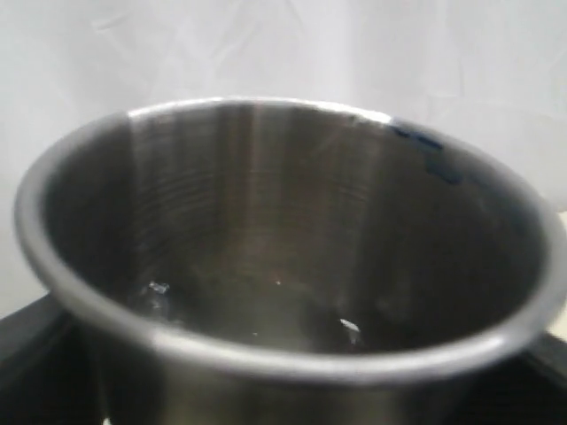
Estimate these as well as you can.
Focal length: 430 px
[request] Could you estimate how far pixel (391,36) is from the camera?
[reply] 0.425 meters.
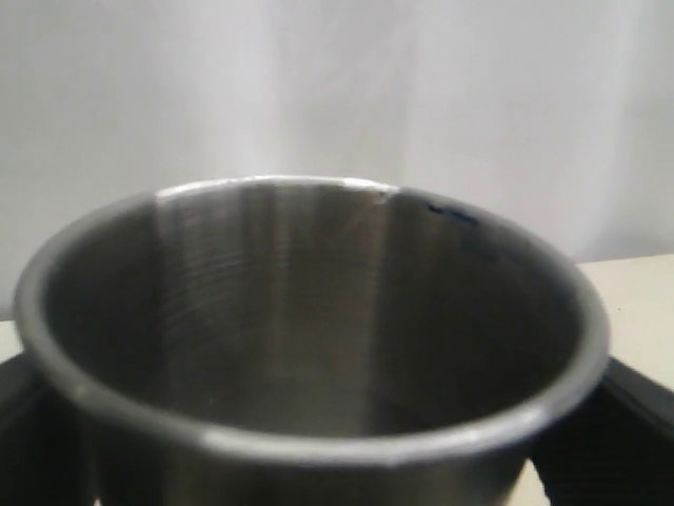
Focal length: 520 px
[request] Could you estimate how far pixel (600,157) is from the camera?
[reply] 0.371 meters.
